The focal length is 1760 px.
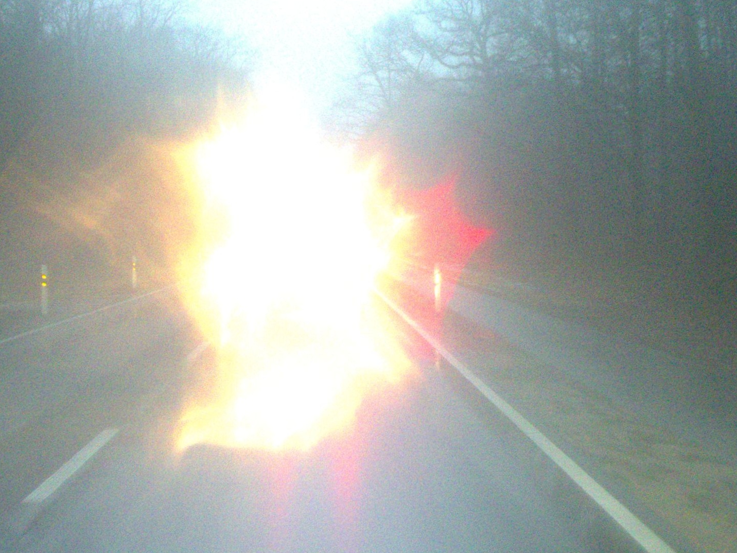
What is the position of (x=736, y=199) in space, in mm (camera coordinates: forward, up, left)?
(35720, 1544, -7439)

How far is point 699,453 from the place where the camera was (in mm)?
14019

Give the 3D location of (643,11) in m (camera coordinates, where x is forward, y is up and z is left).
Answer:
(43.73, 6.52, -6.80)

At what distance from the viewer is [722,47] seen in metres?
36.7

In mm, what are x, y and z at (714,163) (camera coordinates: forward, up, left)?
(35734, 2260, -6983)

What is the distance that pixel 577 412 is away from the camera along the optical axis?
643 inches

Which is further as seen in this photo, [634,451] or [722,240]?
[722,240]

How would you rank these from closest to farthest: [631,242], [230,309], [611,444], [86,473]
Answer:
[86,473] → [611,444] → [230,309] → [631,242]

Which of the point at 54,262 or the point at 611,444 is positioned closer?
the point at 611,444

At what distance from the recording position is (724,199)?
117 feet

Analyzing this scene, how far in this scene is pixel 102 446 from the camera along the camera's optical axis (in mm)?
12659

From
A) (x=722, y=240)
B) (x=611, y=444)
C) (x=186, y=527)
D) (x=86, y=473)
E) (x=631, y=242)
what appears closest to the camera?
(x=186, y=527)

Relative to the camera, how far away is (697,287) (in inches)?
1622

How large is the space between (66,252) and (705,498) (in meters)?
28.0

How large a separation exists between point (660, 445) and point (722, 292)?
22.0 m

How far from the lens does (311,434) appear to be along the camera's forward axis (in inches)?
1176

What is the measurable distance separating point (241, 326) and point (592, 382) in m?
11.3

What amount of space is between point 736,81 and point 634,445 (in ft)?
71.6

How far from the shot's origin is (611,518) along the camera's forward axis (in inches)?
409

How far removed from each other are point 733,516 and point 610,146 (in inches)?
1864

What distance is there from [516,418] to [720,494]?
4791 millimetres

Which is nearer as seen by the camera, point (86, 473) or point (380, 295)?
point (86, 473)

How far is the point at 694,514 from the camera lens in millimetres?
10394
